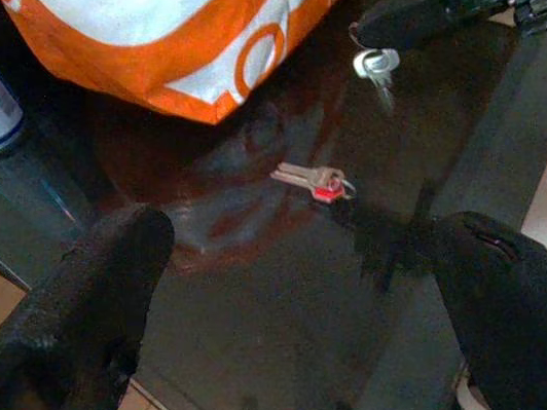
> Depth to point (527, 8), please.
160 millimetres
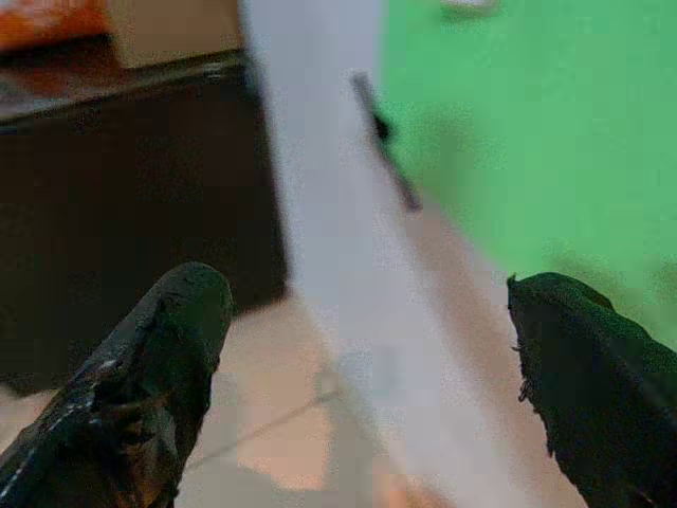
> Depth to point (670, 412), please.
58 millimetres
